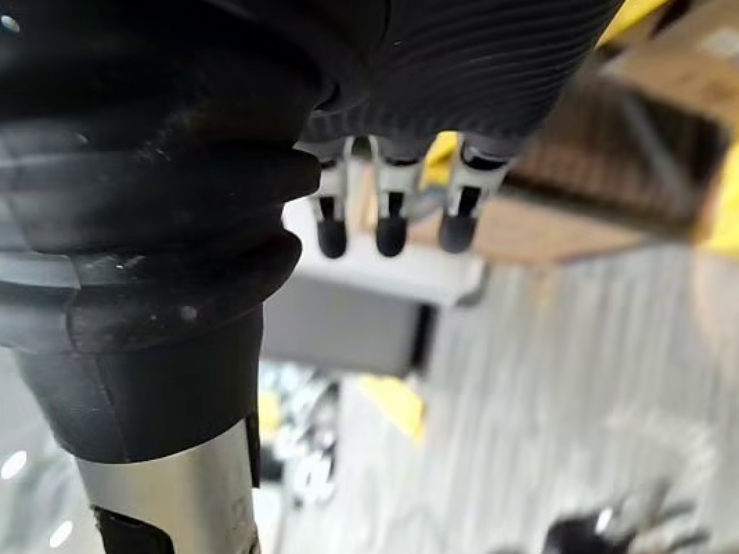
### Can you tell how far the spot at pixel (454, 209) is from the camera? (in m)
0.170 m

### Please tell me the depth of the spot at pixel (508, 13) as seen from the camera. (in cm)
6.8 cm

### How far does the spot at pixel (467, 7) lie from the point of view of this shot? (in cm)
6.6 cm

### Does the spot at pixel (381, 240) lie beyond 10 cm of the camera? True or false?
True

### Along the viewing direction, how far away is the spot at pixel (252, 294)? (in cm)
6.8 cm

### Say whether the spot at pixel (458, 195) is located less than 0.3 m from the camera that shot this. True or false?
True

